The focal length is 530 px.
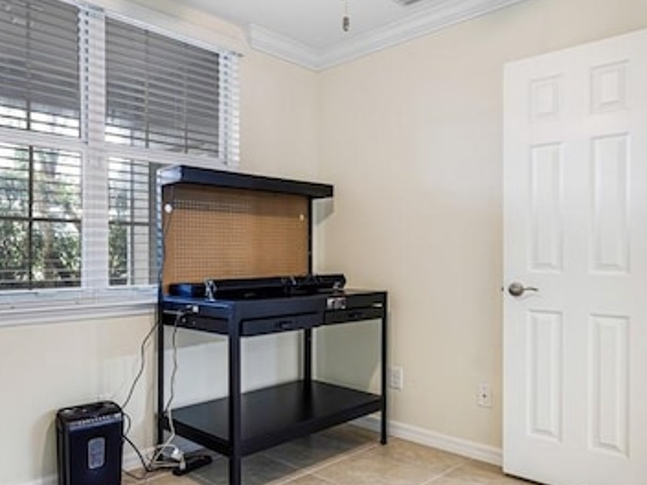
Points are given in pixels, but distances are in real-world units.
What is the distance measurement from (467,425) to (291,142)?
2048mm

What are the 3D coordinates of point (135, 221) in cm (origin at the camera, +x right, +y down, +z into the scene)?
(-100, -11, 272)

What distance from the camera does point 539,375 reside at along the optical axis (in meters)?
2.76

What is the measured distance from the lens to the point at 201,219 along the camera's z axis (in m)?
2.92

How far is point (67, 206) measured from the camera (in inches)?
94.5

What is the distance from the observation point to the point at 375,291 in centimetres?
339

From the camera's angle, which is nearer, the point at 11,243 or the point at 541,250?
the point at 11,243

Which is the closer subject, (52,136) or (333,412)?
(52,136)

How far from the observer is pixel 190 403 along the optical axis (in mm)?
2839

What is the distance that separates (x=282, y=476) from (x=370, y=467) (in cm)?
49

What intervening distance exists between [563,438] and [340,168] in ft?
6.64

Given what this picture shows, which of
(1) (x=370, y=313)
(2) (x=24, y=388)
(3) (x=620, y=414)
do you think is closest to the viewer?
(2) (x=24, y=388)

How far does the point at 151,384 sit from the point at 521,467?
190 cm

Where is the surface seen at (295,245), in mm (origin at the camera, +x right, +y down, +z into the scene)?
(-203, 26, 3510)

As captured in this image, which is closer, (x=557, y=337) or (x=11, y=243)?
(x=11, y=243)

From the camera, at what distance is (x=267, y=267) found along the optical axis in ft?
10.8

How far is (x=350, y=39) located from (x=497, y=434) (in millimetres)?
2510

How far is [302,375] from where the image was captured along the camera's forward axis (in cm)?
361

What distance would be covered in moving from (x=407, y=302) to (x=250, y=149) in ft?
4.38

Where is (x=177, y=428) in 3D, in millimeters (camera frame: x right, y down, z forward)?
(-748, 959, 2569)

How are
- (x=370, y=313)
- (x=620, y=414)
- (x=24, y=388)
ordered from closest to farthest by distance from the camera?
(x=24, y=388) → (x=620, y=414) → (x=370, y=313)

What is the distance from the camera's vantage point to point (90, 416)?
2207 millimetres

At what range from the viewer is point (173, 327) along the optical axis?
274 cm
